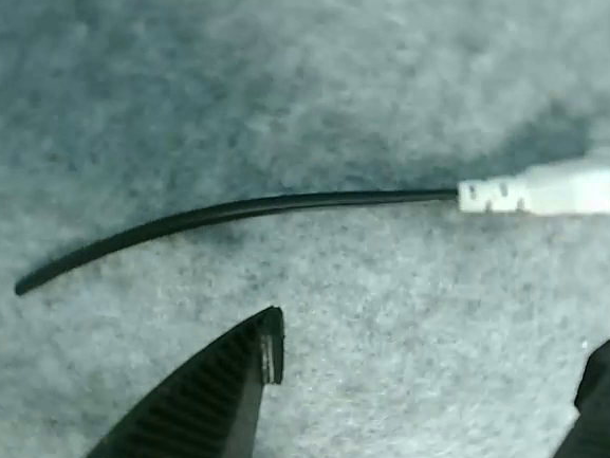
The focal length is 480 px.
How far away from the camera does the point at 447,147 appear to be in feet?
0.40

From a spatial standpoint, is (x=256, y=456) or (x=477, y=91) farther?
(x=256, y=456)

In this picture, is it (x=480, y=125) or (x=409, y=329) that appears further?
(x=409, y=329)

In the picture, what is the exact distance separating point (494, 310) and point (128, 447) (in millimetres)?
105

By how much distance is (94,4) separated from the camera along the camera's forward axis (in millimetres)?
111

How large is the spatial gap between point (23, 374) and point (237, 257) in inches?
3.30

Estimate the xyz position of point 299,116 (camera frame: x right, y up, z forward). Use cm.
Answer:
(-0.1, 2.8, 11.9)

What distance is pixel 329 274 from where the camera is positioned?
13.7cm

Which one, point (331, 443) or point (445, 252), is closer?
point (445, 252)

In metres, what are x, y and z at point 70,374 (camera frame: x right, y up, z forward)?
(-0.075, -0.047, 0.156)

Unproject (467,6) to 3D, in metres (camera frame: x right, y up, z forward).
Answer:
(0.037, 0.050, 0.108)

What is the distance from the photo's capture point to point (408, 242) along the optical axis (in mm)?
132

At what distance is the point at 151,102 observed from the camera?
12.0cm

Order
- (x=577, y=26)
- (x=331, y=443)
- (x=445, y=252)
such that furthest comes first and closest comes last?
(x=331, y=443) → (x=445, y=252) → (x=577, y=26)

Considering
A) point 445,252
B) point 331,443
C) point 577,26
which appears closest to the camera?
point 577,26

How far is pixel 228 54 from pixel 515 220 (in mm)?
86

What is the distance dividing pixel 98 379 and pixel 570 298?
14.8 centimetres

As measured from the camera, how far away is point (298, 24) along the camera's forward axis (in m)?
0.11

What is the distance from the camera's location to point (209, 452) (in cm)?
8.3

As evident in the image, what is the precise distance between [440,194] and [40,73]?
103 mm

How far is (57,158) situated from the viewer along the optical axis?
0.13 metres

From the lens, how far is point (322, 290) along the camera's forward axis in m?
0.14
